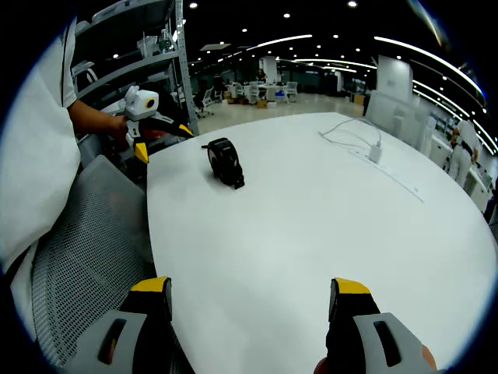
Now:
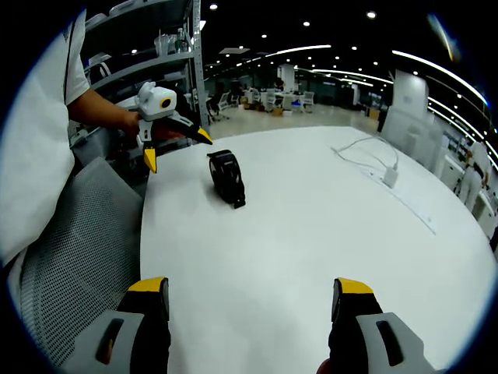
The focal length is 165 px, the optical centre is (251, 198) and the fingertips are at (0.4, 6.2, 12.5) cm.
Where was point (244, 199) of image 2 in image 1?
[243, 180]
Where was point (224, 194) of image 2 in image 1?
[224, 177]
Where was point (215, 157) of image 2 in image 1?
[213, 145]
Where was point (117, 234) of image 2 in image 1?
[125, 227]
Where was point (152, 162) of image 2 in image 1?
[144, 155]
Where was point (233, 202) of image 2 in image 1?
[233, 184]
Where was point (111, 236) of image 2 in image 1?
[120, 228]
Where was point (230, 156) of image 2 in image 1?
[228, 142]
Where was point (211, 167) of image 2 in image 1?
[210, 155]
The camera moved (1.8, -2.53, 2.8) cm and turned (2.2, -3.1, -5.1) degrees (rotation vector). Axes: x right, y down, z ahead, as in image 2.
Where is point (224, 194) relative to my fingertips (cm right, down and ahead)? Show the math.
Same point in image 1: (224, 177)
Lens distortion: small
Without the rotation = (224, 177) rotated by (-2.2, 3.1, 5.1) degrees = (235, 182)
Parallax in y = 182 − 194 = -12 px
Pixels from centre = 182 − 198 = -16 px
Depth = (focal length × move down − pixels from centre × move ahead) ÷ parallax = (165 × (-2.53) − (-16) × 2.8) ÷ (-12) = (-417.45 − (-44.8)) ÷ (-12) = -372.65 ÷ (-12) = 31.1 cm
Right of the camera = (x − centre x) × depth ÷ focal length = (224 − 251) × 31.1 ÷ 165 = -5.1 cm
Down from the camera = (y − centre y) × depth ÷ focal length = (194 − 198) × 31.1 ÷ 165 = -0.8 cm
From the fingertips = (right, down, depth) − fingertips = (-5.1, -0.8, 31.1) − (0.4, 6.2, 12.5) = (-5.5, -7.0, 18.6) cm
If I closed now, would that point be between the fingertips? no
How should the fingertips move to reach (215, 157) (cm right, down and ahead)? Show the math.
Same point in image 1: (213, 145)
Lens distortion: small
Without the rotation = (213, 145) rotated by (-2.2, 3.1, 5.1) degrees = (227, 150)
Parallax in x = 227 − 215 = 12 px
Pixels from centre = 227 − 251 = -24 px
Depth = (focal length × move right − pixels from centre × move ahead) ÷ parallax = (165 × 1.8 − (-24) × 2.8) ÷ 12 = (297 − (-67.2)) ÷ 12 = 364.2 ÷ 12 = 30.3 cm
Right of the camera ≈ -6.8 cm
Down from the camera ≈ -7.7 cm
From the fingertips = (right, down, depth) − fingertips = (-6.8, -7.7, 30.3) − (0.4, 6.2, 12.5) = (-7.2, -13.9, 17.8) cm
If I closed now, would that point be between the fingertips? no
